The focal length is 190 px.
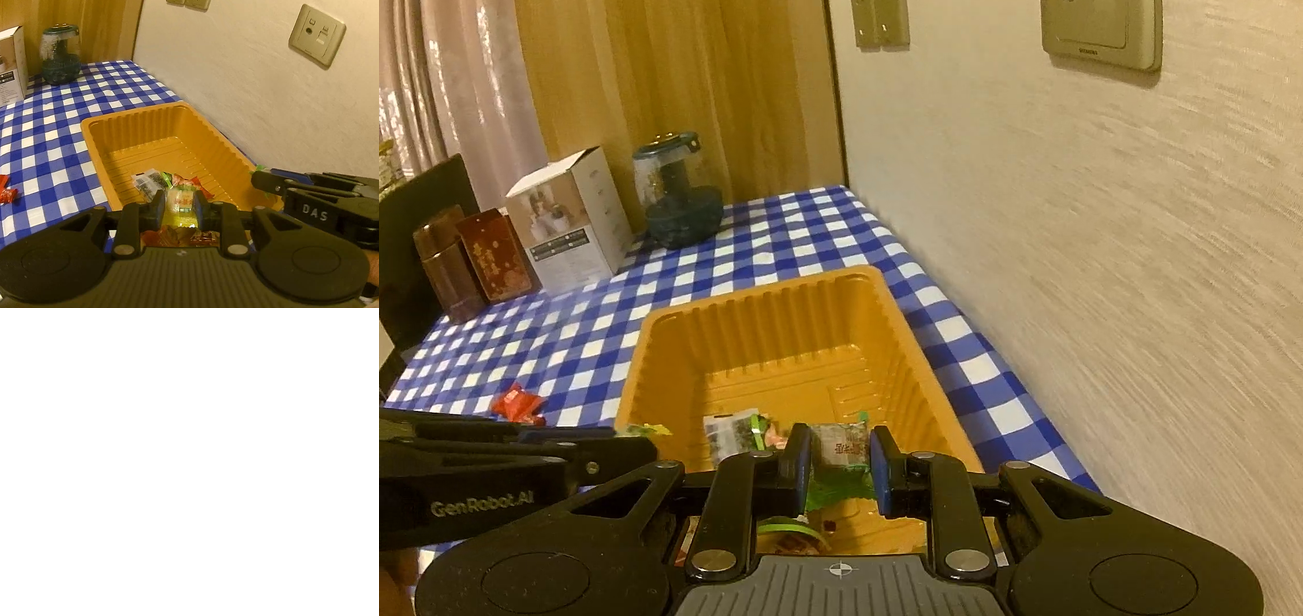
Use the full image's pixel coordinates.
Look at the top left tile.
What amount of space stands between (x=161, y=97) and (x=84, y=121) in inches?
10.64

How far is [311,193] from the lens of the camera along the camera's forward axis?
0.394 ft

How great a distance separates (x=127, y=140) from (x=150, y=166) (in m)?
0.064

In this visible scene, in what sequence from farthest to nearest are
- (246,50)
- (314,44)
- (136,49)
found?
1. (136,49)
2. (246,50)
3. (314,44)

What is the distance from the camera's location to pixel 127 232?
7.1 centimetres

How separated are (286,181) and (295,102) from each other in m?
0.212

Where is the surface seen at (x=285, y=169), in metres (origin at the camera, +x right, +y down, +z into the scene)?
(0.193, 0.032, 0.357)

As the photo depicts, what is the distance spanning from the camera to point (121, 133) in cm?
32.0

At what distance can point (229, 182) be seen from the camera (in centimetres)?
32.3

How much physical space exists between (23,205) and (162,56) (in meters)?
0.524

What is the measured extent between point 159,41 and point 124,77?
0.156m

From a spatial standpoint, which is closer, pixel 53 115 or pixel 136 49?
pixel 53 115

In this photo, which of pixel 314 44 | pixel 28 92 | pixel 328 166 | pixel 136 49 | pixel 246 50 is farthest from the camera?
pixel 136 49

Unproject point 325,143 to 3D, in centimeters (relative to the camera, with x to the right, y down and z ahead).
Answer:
(23.9, -1.6, 27.9)

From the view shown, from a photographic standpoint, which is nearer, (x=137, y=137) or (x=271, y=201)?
(x=271, y=201)

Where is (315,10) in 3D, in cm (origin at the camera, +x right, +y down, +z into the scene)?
(21.3, -23.1, 20.0)

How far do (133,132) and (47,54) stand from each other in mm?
337

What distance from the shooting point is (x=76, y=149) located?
1.007ft

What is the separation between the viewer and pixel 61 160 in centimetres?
28.2

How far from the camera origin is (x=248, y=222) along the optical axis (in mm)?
94

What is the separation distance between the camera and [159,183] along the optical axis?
0.913 ft

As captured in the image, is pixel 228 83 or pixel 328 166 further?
pixel 228 83

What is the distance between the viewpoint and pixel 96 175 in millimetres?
284
